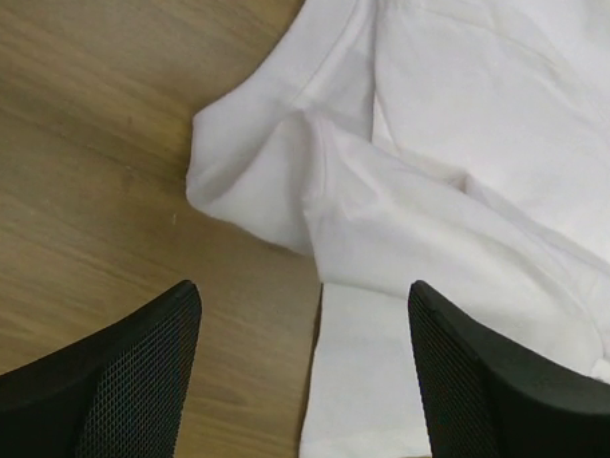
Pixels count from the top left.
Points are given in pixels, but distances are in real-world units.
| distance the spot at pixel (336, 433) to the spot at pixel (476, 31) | 0.226 metres. |
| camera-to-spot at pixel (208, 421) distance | 0.274 metres. |
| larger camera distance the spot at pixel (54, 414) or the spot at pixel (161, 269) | The spot at pixel (161, 269). |
